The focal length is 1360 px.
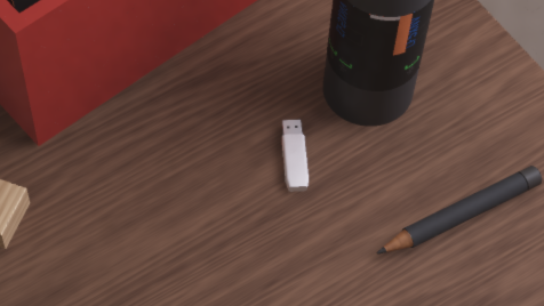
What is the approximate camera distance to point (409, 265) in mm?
838

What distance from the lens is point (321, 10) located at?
941mm

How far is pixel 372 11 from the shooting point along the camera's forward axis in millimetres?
793

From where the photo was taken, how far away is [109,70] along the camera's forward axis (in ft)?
2.86

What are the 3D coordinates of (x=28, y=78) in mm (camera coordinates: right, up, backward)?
(-146, 45, -812)

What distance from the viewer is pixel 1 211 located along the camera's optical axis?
82.5 centimetres

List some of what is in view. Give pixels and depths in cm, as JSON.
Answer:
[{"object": "plug", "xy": [294, 155], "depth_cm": 86.9}, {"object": "marker", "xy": [465, 209], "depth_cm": 84.6}]

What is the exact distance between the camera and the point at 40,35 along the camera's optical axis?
2.598 feet

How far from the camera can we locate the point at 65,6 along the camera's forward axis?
0.79 m

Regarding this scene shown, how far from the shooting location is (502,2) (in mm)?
1617
